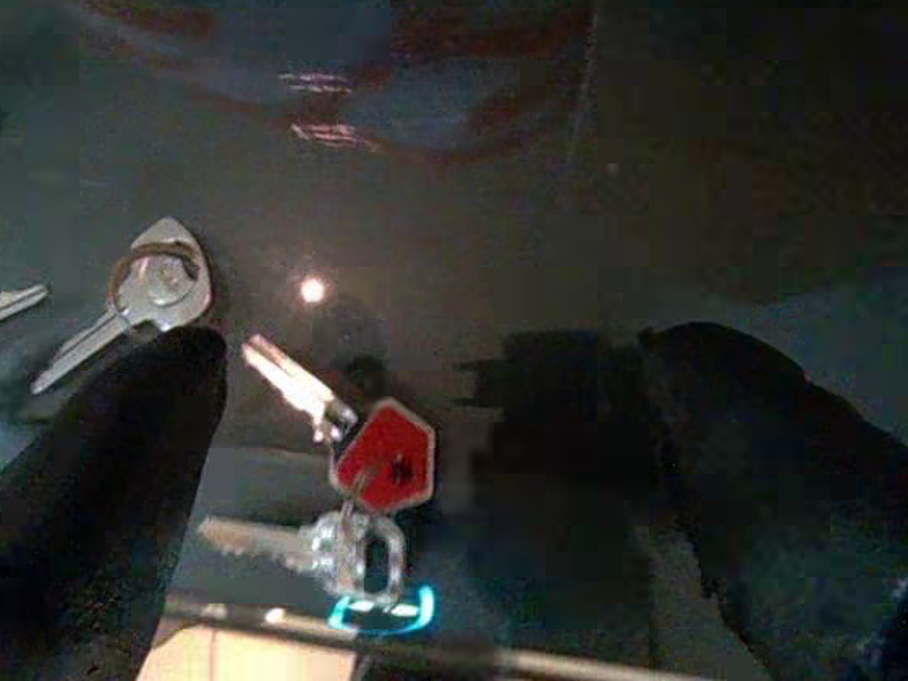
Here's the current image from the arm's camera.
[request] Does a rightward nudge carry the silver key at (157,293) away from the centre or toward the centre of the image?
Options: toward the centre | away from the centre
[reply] toward the centre
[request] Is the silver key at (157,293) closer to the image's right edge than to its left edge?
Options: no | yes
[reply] no
